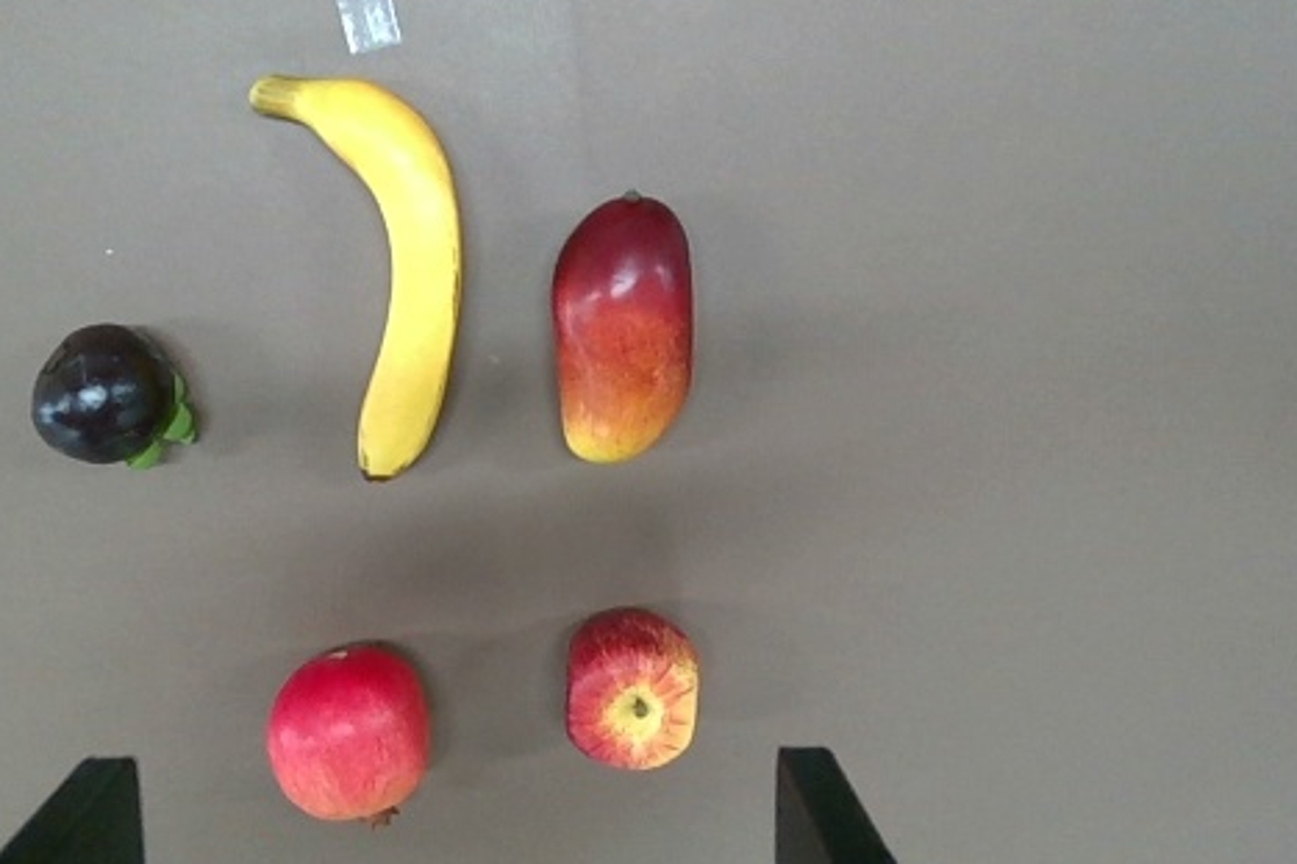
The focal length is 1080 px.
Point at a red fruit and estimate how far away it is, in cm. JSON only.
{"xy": [348, 732], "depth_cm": 48.6}
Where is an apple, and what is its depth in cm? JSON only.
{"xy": [631, 662], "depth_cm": 49.2}
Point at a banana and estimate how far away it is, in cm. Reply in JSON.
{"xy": [387, 143], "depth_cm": 46.7}
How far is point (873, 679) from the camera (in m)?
0.560
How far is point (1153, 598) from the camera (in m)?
0.557
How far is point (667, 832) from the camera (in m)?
0.574
